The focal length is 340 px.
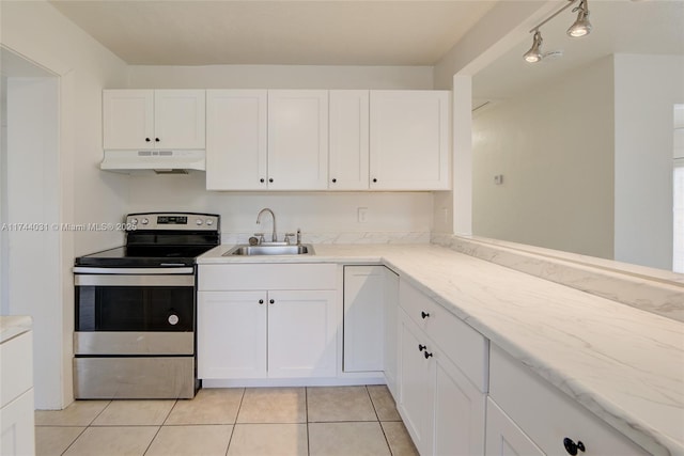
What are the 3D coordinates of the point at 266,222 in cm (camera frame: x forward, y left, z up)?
(268, 60, 4)

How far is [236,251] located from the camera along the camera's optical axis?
2424 millimetres

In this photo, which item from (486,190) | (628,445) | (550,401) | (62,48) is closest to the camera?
(628,445)

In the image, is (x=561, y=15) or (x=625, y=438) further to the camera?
(x=561, y=15)

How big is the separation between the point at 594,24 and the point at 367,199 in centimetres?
186

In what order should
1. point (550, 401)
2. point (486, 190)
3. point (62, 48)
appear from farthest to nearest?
point (486, 190) → point (62, 48) → point (550, 401)

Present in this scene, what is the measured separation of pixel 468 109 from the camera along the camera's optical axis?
2.43 meters

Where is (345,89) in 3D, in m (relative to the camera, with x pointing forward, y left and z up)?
(2.69, -0.03, 1.11)

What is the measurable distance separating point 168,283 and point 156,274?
84 mm

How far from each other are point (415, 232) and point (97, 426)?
7.75 ft

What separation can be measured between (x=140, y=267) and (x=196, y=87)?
1.50m

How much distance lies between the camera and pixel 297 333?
82.5 inches

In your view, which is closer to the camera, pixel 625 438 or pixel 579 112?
pixel 625 438

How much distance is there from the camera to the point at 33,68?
1765 millimetres

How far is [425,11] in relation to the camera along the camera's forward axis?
1.95 m

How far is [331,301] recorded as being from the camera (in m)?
2.09

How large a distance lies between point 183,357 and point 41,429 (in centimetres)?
72

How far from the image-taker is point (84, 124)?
211cm

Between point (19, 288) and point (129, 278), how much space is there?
56 cm

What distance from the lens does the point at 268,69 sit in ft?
8.77

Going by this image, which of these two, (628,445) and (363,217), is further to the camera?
(363,217)

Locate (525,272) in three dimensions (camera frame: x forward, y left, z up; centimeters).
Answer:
(154, -84, -21)

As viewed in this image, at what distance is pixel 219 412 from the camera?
1908 millimetres
